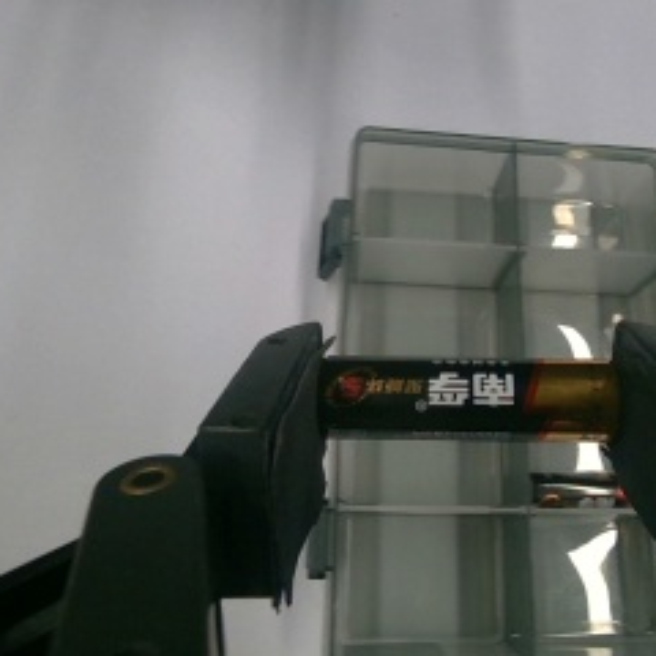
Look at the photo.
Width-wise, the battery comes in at 0.4 in.
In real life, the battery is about 1.6 in long.
